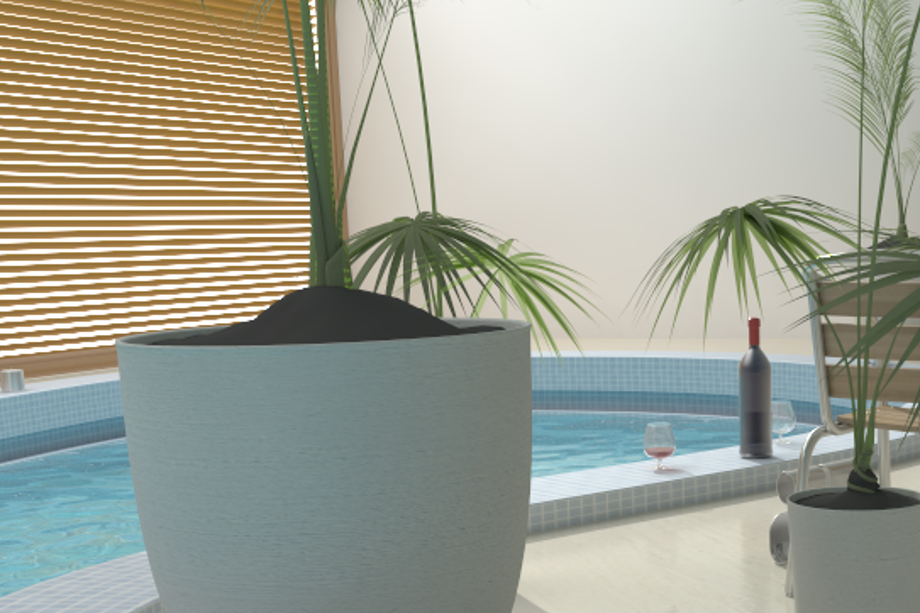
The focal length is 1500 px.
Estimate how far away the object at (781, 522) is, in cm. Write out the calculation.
Opposite edges: (825, 464), (775, 564)
Real size ≈ 27.2 cm
Apparent size = √((825 − 775)² + (564 − 464)²) = 112 px
Depth = focal length × real size ÷ apparent size = 1500 × 27.2 ÷ 112 = 364.3 cm
